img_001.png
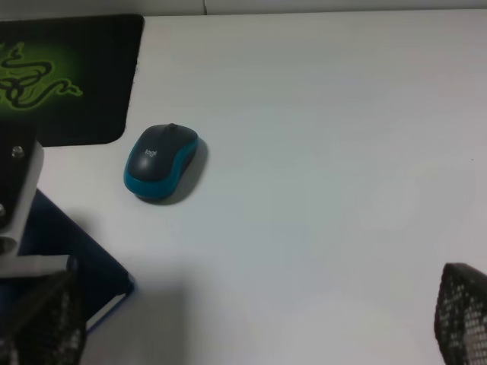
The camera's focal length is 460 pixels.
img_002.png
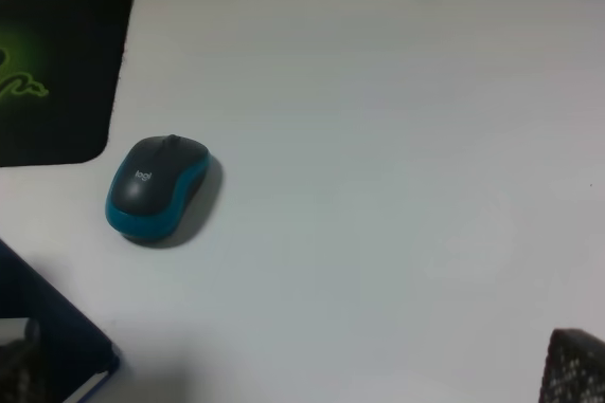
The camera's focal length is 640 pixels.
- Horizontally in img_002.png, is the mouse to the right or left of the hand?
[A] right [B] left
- B
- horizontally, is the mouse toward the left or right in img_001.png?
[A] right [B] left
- B
